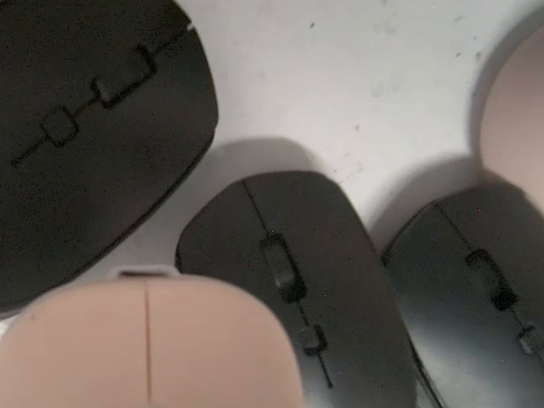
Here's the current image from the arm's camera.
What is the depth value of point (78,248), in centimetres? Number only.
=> 9.2
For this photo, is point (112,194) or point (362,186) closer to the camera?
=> point (112,194)
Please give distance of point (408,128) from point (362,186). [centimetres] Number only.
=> 2.2
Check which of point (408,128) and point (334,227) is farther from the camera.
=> point (408,128)
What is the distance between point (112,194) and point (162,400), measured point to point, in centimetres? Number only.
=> 4.9
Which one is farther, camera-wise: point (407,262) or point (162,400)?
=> point (407,262)
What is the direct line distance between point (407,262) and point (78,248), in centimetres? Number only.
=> 9.3
